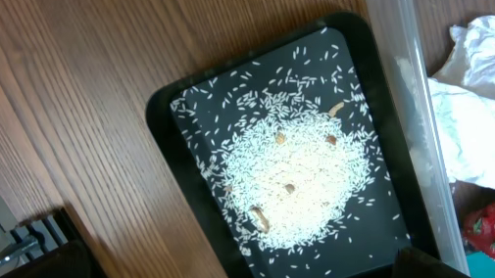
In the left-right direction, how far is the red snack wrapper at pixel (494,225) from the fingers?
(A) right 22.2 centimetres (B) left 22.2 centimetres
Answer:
A
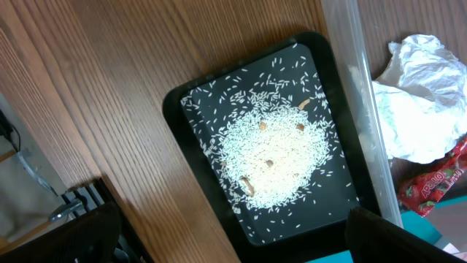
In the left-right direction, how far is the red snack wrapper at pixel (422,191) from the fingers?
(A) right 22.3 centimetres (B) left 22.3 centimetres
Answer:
A
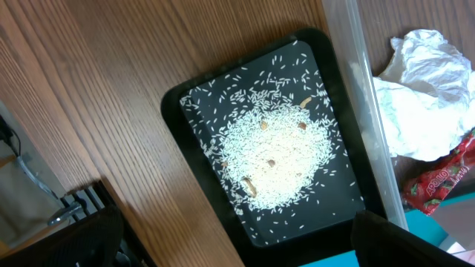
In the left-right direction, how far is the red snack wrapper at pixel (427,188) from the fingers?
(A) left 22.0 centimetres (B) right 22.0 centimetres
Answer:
B
